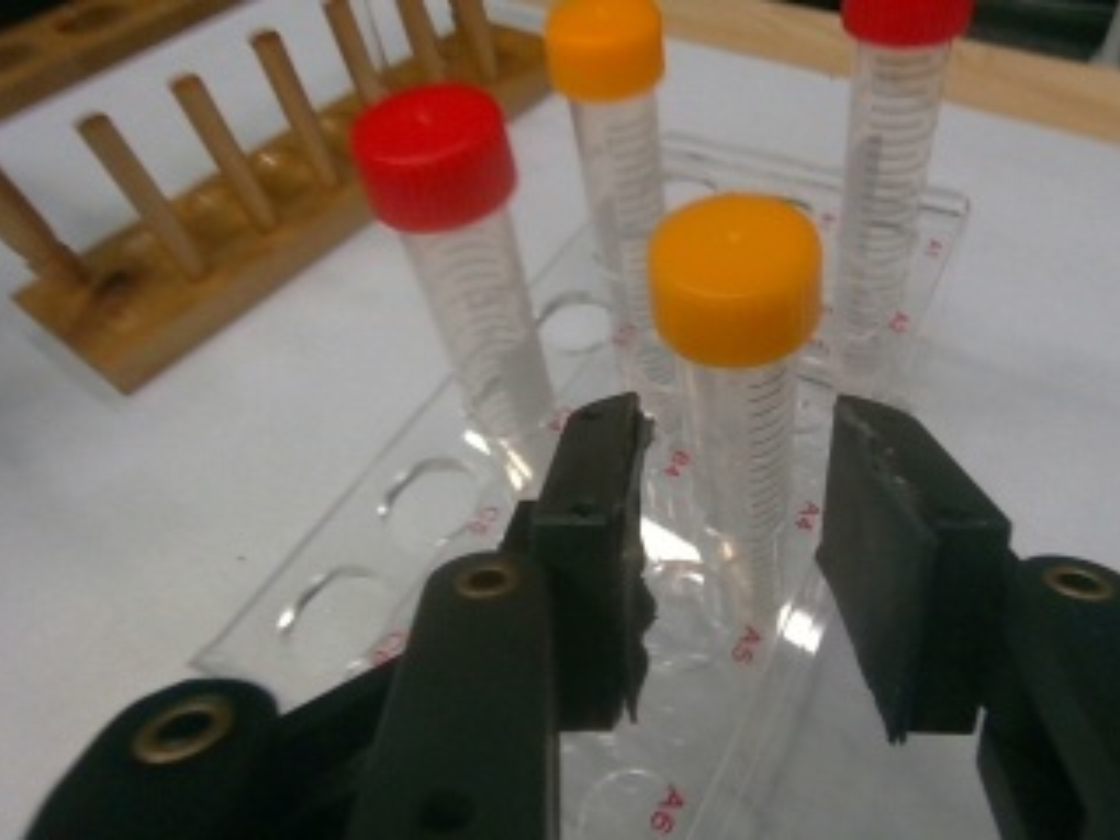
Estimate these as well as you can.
If image x increased to the left instead, would the x of the red screw cap seen at (x=432, y=152) minus the x of the orange-capped tube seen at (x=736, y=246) be positive or negative?
[a] negative
[b] positive
b
To move the view from the red screw cap seen at (x=432, y=152) over to the orange-capped tube, should the frame pan left or right?
[a] right
[b] left
a
